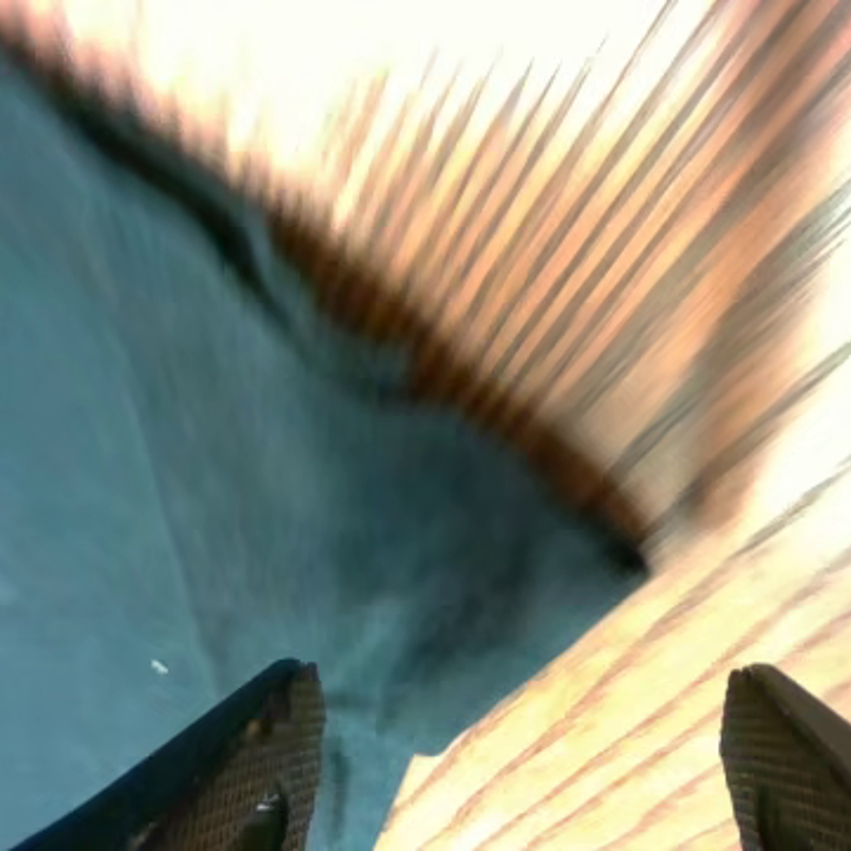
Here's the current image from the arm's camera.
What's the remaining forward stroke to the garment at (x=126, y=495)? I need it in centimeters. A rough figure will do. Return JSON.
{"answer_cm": 4}
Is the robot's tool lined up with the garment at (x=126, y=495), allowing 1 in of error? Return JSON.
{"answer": false}
